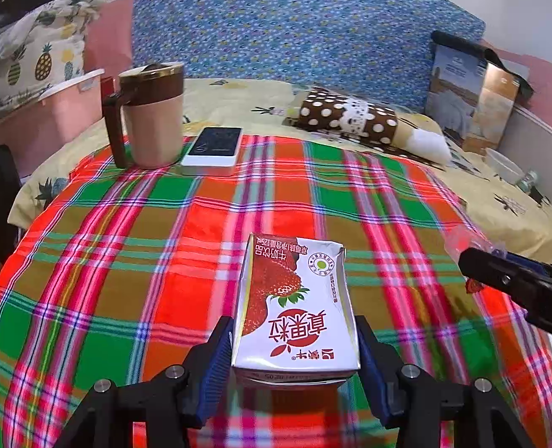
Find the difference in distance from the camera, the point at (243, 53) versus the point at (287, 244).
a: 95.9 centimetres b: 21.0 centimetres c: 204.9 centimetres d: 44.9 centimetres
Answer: a: 95.9 centimetres
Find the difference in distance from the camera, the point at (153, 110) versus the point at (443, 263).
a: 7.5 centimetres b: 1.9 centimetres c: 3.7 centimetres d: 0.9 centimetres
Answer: c: 3.7 centimetres
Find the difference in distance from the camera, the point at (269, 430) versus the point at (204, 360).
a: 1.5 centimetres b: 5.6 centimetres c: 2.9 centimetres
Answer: c: 2.9 centimetres
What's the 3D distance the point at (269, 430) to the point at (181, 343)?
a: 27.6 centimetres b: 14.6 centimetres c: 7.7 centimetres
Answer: c: 7.7 centimetres
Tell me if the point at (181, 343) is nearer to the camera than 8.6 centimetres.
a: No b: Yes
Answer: a: No
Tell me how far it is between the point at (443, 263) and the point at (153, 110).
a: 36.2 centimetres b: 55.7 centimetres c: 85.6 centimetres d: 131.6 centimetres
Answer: a: 36.2 centimetres
